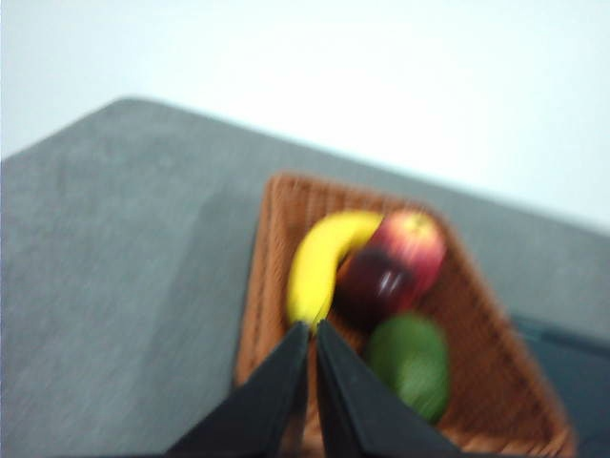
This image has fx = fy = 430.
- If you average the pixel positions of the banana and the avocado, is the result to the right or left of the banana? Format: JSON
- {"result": "right"}
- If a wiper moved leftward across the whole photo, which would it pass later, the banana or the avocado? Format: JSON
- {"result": "the banana"}
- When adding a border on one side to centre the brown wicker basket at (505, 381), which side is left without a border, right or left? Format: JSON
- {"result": "left"}
